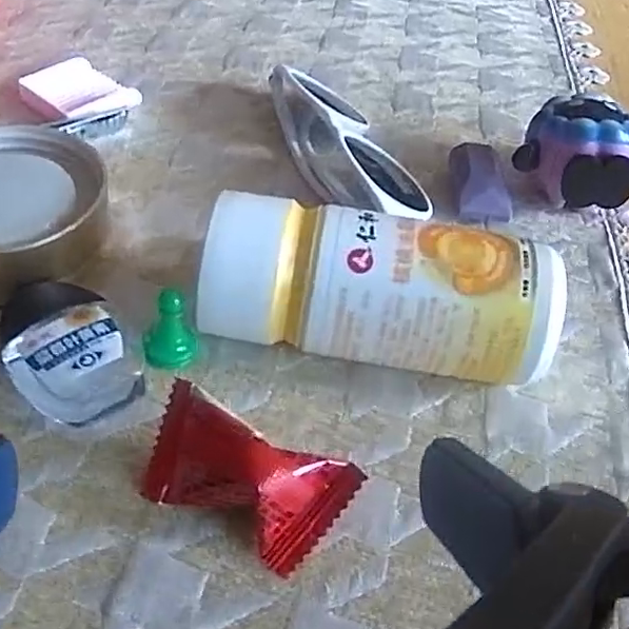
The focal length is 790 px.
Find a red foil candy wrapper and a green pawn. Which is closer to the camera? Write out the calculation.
Red foil candy wrapper: at (251, 485), depth ≈ 18.2 cm
Green pawn: at (172, 332), depth ≈ 23.1 cm
Comparison: 18.2 < 23.1
Closer: red foil candy wrapper
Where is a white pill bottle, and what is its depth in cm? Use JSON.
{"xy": [377, 284], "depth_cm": 21.0}
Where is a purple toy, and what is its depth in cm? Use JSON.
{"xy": [588, 153], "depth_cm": 27.3}
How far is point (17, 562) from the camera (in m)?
0.183
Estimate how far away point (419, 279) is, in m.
0.209
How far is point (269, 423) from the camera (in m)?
0.221
